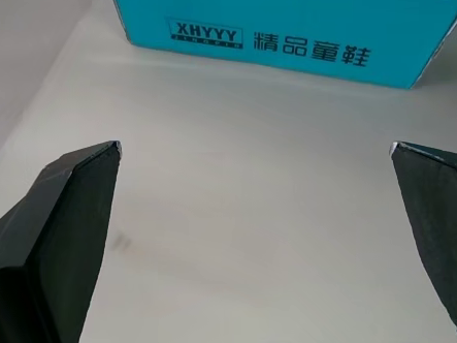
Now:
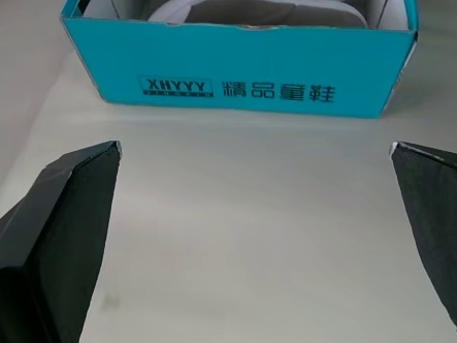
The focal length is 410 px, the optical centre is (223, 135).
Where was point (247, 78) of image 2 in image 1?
[280, 30]
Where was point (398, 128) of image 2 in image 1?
[432, 103]
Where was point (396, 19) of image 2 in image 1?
out of view
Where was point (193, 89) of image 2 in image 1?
[223, 38]
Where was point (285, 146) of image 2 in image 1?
[311, 106]
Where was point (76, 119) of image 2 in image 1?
[100, 57]
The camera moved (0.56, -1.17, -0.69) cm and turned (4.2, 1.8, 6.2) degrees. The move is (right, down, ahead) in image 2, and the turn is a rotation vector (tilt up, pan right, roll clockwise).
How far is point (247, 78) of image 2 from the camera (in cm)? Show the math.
In image 1: (280, 30)
Lens distortion: small
Without the rotation = (280, 30) rotated by (-4.2, -1.8, -6.2) degrees = (256, 57)
Parallax in y = 57 - 78 = -21 px
Pixels from centre = 57 - 135 = -78 px
Depth = (focal length * move down - pixels from centre * move ahead) / parallax = (410 * (-1.17) - (-78) * (-0.69)) / (-21) = (-479.7 - 53.82) / (-21) = -533.52 / (-21) = 25.4 cm
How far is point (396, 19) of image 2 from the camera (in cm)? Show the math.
In image 1: out of view, so can't triangulate
Depth ≈ 24.5 cm
